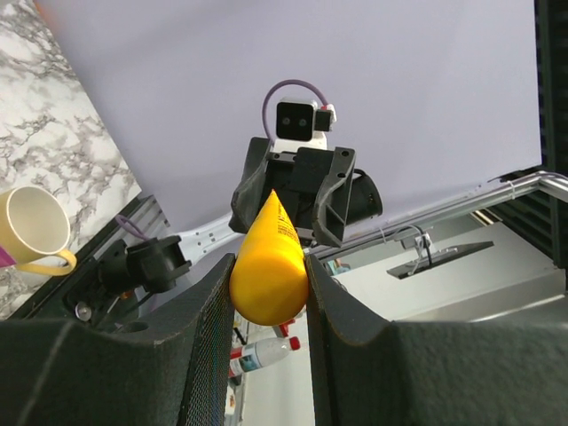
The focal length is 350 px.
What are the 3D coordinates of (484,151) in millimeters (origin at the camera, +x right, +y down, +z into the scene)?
(476, -159, 832)

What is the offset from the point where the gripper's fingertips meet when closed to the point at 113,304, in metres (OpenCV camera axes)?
(-0.295, 0.133, 0.451)

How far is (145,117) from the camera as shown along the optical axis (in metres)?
0.798

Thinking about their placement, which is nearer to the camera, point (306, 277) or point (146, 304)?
point (306, 277)

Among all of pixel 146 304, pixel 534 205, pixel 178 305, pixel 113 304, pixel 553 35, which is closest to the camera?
pixel 178 305

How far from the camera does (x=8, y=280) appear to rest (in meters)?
0.435

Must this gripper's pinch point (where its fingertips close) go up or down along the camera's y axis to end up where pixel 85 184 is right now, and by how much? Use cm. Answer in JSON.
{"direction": "up", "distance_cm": 8.1}

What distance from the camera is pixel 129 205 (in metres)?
0.777

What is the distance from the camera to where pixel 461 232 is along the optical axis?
406.8 cm

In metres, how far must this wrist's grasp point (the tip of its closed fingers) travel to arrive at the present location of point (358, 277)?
3.759

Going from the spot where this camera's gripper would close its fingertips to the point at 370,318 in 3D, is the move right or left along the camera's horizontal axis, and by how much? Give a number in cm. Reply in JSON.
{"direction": "right", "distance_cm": 2.5}

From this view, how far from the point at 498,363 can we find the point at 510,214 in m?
4.666

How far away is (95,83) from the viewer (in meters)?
0.765

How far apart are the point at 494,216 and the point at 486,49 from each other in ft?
13.092

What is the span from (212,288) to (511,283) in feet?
12.934

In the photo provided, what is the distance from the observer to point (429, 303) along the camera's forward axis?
3293mm

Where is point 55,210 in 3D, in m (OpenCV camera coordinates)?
(-0.279, -0.008, 0.416)

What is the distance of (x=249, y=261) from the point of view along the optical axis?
4.62 inches

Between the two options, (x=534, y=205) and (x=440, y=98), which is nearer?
(x=440, y=98)

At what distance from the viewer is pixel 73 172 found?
622 mm

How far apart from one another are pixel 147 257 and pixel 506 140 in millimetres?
832

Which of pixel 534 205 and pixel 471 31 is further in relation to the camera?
pixel 534 205

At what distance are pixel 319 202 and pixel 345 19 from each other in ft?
2.019

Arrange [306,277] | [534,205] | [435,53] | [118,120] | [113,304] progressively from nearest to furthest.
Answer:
[306,277], [113,304], [435,53], [118,120], [534,205]

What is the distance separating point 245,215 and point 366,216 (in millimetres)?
192

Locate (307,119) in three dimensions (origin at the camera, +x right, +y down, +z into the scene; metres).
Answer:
(0.022, -0.105, 0.371)

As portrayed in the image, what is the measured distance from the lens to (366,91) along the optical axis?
2.556ft
